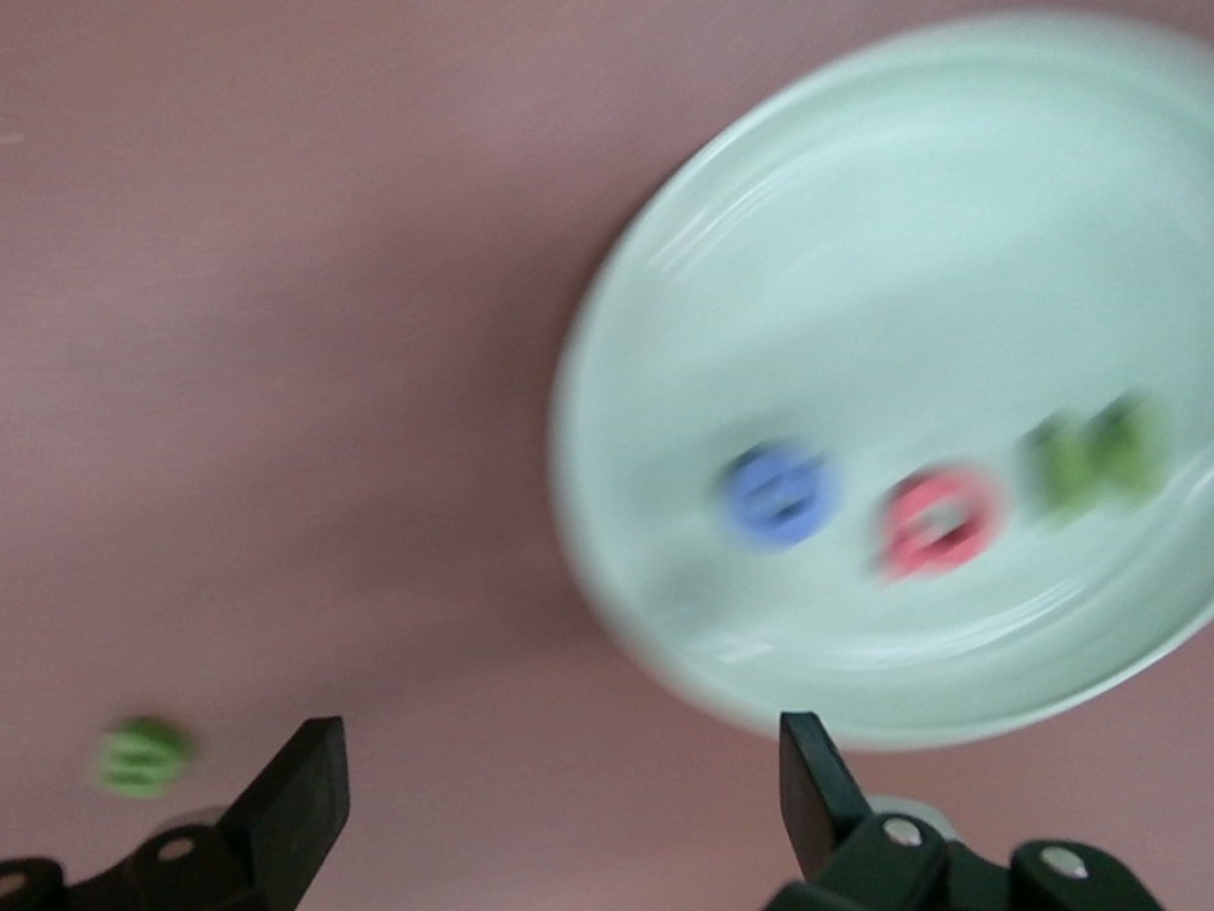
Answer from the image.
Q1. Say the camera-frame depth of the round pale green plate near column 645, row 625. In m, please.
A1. 0.216 m

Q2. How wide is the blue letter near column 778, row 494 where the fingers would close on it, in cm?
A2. 3.4 cm

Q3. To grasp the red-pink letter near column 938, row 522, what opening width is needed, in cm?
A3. 3.5 cm

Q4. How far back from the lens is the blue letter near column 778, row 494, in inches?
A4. 8.6 in

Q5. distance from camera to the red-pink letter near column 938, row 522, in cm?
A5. 22.3 cm

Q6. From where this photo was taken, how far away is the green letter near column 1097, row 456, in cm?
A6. 21.3 cm

